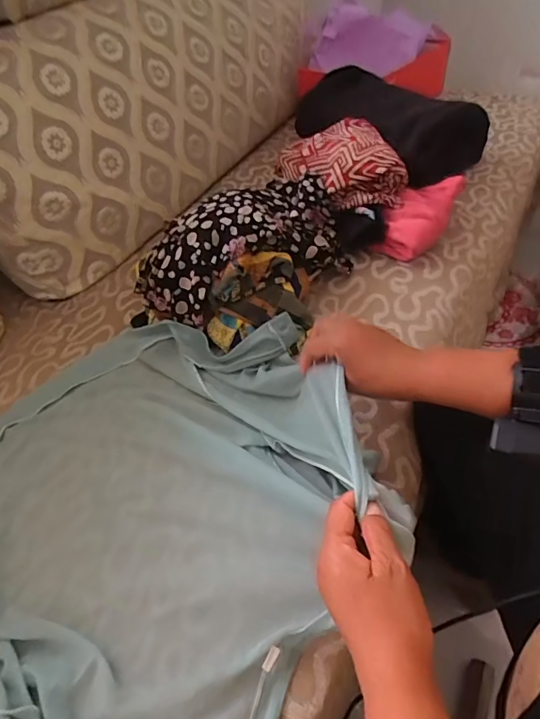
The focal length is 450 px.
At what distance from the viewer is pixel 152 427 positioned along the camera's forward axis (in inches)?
21.47

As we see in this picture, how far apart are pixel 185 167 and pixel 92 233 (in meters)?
0.23

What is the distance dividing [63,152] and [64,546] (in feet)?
1.79

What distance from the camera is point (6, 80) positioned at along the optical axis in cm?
62.1

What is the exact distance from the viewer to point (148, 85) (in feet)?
2.48

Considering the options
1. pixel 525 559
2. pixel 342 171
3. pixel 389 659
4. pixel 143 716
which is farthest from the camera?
pixel 342 171

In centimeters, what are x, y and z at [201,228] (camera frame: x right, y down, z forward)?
(-9.0, -17.1, 58.8)

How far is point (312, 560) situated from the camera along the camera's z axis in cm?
40.5

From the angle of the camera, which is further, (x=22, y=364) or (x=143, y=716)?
(x=22, y=364)

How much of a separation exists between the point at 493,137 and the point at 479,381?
27.91 inches

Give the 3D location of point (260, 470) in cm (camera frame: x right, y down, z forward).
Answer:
(-1.0, 11.5, 46.8)

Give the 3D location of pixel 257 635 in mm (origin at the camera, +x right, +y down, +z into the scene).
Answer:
(-11, 236, 387)

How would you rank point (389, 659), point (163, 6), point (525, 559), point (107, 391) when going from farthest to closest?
point (163, 6)
point (107, 391)
point (525, 559)
point (389, 659)

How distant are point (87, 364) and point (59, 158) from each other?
0.31m

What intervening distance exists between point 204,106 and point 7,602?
2.723ft

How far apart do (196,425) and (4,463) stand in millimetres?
231

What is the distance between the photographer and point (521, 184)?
83.2cm

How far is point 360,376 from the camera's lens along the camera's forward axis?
459 mm

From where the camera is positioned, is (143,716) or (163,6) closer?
(143,716)

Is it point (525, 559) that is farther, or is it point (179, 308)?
point (179, 308)

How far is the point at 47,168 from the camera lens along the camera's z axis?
2.149 feet

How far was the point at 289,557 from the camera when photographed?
1.363 feet

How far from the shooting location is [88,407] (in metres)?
0.59
